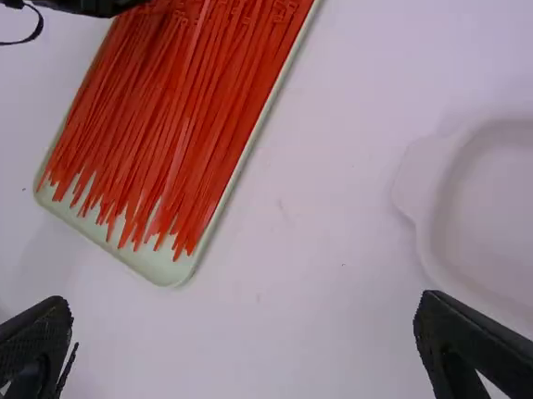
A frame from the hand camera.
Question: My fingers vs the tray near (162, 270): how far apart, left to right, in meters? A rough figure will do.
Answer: 0.08 meters left

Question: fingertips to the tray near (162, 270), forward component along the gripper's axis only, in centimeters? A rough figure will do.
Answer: About 22 centimeters

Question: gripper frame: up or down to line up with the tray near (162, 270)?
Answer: Down

